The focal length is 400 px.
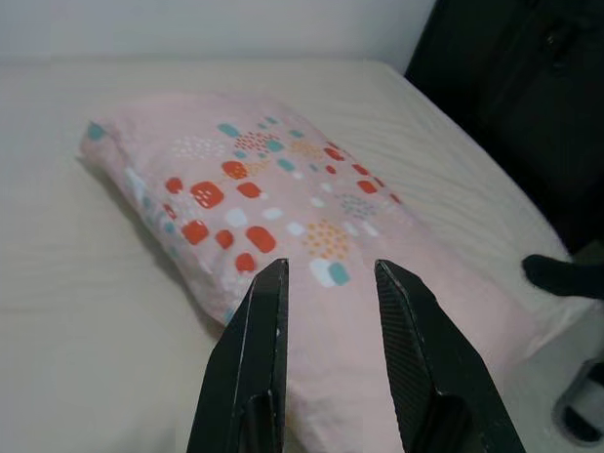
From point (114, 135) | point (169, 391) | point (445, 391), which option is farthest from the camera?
point (114, 135)

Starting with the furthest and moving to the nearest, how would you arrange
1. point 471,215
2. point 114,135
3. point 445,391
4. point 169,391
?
point 471,215 → point 114,135 → point 169,391 → point 445,391

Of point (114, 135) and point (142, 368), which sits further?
point (114, 135)

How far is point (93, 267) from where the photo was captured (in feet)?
1.664

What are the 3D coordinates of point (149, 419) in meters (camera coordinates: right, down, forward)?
(-0.158, 0.200, 0.413)

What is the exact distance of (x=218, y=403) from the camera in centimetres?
6.7

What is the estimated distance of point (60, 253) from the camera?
512 millimetres

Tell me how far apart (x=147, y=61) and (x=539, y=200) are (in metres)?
0.949

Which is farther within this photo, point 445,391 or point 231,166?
point 231,166

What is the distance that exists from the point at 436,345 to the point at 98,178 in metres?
0.637

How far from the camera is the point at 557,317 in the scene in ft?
2.386

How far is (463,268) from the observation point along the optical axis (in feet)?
1.738

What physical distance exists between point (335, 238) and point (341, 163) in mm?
187

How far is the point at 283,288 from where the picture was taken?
3.67 inches

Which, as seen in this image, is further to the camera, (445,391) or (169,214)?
(169,214)

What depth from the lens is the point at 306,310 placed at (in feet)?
1.329

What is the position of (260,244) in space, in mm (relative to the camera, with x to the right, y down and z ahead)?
(-46, 20, 439)

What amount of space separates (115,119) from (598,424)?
115.2cm

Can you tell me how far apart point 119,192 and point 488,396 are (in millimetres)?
613

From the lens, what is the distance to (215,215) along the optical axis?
18.07 inches

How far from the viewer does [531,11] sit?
85.6cm

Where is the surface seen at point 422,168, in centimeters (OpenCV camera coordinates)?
(26.4, -12.7, 86.3)

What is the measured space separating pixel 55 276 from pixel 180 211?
18.4 centimetres
